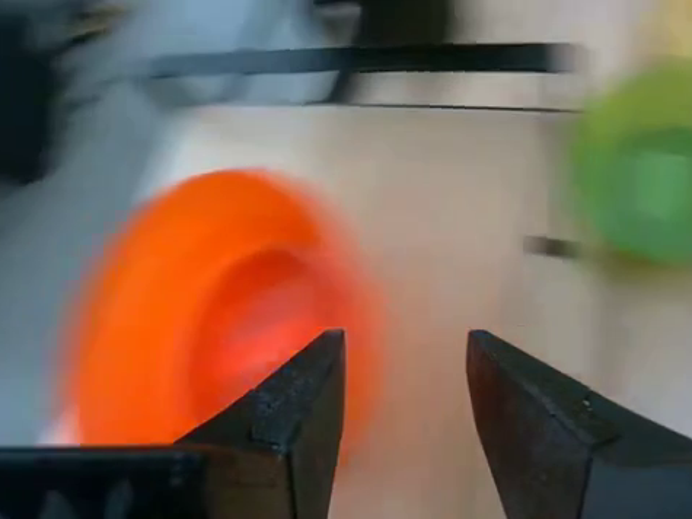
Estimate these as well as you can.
<question>Could you tell me how far to the left or right the green bowl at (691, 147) is from the fingers? Reply in plain English.</question>
<answer>My estimate is 191 mm to the right.</answer>
<question>To aim straight at the green bowl, how far up or down in the gripper's frame should the gripper travel? Reply in plain English.</question>
<answer>A correction of 26 mm up.</answer>
